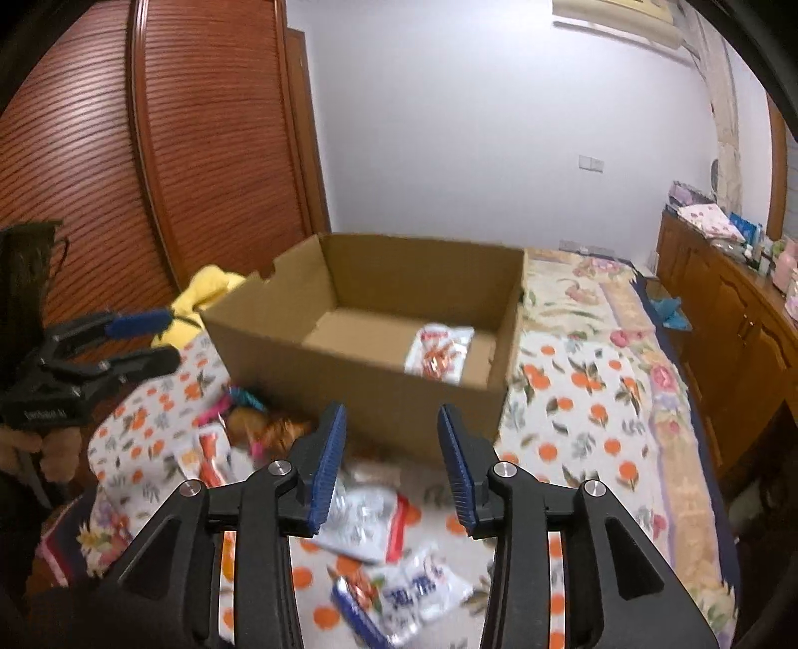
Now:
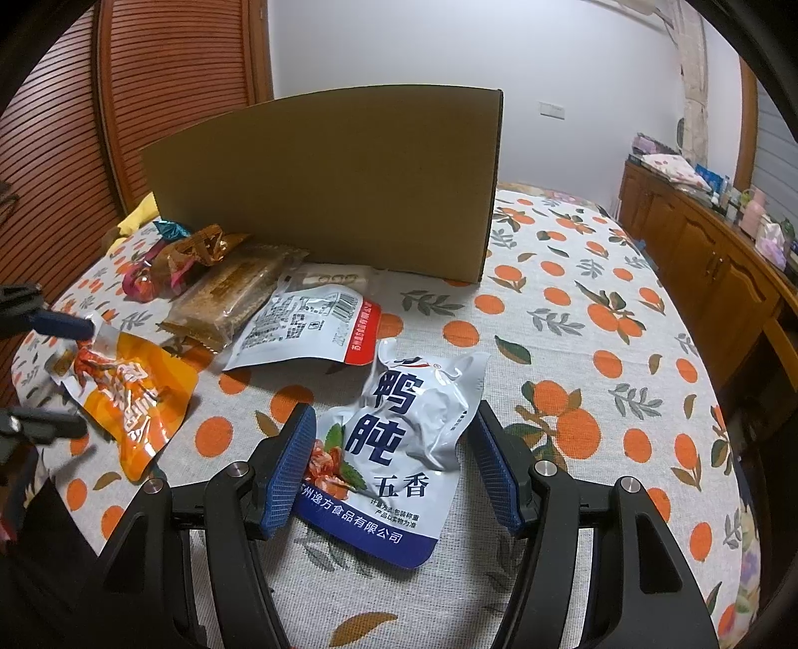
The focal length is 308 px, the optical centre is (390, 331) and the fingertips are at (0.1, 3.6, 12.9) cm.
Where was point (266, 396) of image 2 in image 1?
[333, 556]
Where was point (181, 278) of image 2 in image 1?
[261, 452]
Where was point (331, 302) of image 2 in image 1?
[377, 512]
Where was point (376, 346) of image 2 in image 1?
[403, 536]
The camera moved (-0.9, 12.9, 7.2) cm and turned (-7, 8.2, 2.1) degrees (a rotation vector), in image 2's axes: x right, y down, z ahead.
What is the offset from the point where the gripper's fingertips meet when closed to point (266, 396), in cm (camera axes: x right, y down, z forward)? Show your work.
In image 1: (333, 556)
Lens distortion: too large to triangulate
Depth: about 13.7 cm
Right of the camera: about -6.0 cm
Down from the camera: about 3.1 cm
From the fingertips = (right, down, depth) - fingertips = (-6.0, 3.1, 13.7) - (0.1, 3.6, 12.9) = (-6.1, -0.5, 0.8) cm
Would the fingertips close on that exact spot? no
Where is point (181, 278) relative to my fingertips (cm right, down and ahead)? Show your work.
In image 1: (261, 452)
Lens distortion: too large to triangulate
Depth: about 18.1 cm
Right of the camera: about -15.0 cm
Down from the camera: about -3.8 cm
From the fingertips = (right, down, depth) - fingertips = (-15.0, -3.8, 18.1) - (0.1, 3.6, 12.9) = (-15.1, -7.4, 5.2) cm
Would the fingertips close on that exact spot? no
